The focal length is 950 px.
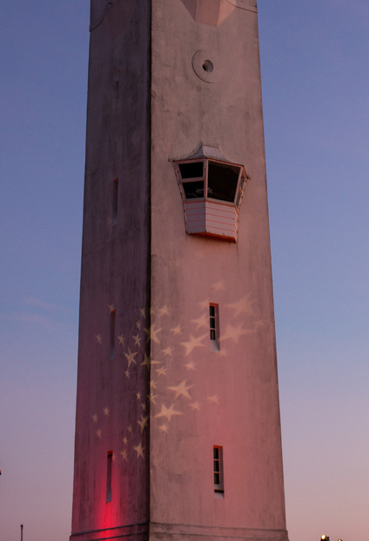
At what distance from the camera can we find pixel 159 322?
29174 millimetres

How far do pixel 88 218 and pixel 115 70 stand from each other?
5.32 metres

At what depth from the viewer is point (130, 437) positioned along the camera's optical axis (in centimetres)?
2887

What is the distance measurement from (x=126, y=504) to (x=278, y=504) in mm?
4803

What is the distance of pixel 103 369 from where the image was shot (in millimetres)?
31011

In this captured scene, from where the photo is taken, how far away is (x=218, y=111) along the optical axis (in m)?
32.4

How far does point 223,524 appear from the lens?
28.7m

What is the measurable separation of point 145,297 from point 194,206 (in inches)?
137

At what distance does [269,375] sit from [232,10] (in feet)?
42.9

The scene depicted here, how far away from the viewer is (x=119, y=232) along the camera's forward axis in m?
31.4

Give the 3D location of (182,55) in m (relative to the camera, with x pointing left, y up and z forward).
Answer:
(0.07, 7.32, 32.11)

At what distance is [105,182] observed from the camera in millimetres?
32747

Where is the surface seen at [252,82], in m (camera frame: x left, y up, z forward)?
(-2.43, 6.70, 33.69)

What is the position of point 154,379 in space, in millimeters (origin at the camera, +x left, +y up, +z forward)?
(895, -3244, 28616)

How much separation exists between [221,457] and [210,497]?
52.3 inches

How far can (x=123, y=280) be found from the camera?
30.7 meters

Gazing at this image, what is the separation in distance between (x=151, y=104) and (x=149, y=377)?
893 centimetres

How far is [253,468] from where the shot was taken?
29.7 metres
